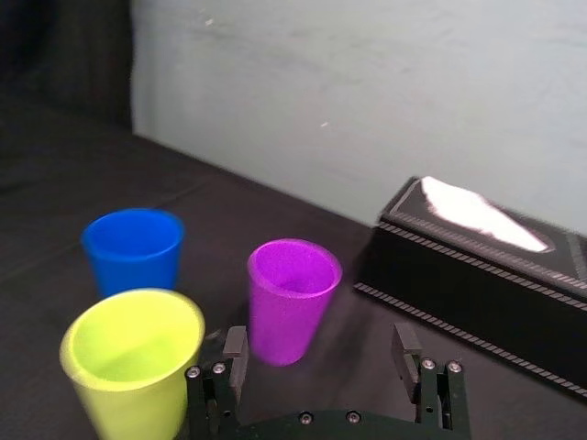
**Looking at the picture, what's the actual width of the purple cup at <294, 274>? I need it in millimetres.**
55 millimetres.

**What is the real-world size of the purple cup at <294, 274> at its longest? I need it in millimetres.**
94 millimetres.

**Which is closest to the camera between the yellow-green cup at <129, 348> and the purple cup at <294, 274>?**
The yellow-green cup.

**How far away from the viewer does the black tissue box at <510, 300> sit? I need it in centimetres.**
29.4 centimetres.

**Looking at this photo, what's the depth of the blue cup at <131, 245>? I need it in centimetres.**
29.1 centimetres.

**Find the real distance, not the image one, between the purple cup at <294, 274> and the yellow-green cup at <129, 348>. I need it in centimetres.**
13.2 centimetres.

